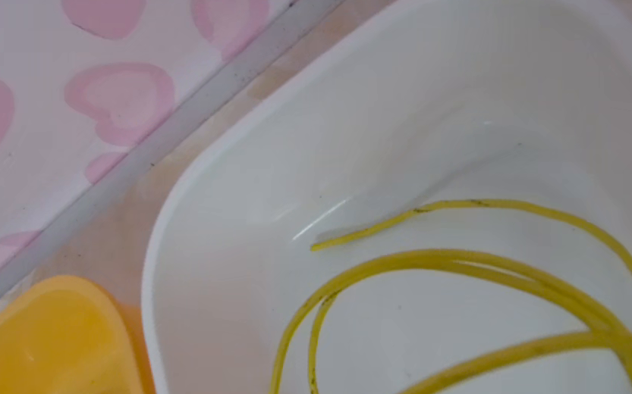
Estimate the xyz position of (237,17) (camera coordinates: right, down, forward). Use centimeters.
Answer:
(-4.3, -8.7, 28.9)

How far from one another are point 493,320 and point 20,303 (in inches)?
7.68

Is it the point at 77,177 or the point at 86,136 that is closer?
the point at 86,136

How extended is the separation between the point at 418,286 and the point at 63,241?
0.808 ft

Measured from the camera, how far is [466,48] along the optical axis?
0.553ft

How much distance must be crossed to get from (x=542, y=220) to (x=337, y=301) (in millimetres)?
82

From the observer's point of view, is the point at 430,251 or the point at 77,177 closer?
the point at 430,251

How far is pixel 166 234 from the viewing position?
18.2 centimetres

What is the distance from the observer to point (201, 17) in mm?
281

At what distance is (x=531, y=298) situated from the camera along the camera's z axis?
180 millimetres

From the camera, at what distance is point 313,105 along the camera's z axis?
0.579ft

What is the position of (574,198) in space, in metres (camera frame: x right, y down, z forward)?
(0.088, 0.002, 0.180)

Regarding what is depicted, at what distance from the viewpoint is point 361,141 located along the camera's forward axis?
0.196m

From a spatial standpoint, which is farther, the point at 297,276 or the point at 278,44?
the point at 278,44

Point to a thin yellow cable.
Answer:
[497, 339]

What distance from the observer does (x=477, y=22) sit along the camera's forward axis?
0.160 metres

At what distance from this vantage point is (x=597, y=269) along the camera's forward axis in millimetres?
172

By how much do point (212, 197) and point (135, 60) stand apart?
13.2 cm
